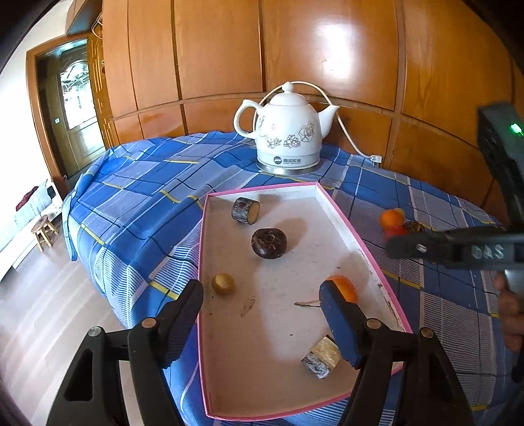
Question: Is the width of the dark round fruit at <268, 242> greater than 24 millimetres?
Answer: Yes

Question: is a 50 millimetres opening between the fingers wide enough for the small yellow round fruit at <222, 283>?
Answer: Yes

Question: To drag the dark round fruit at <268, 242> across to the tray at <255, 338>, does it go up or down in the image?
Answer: Down

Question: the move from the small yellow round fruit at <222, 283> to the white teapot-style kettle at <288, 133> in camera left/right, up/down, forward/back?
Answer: 92 millimetres right, 239 millimetres up and 162 millimetres forward

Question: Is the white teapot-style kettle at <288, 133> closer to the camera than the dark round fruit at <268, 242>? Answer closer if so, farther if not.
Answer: Farther

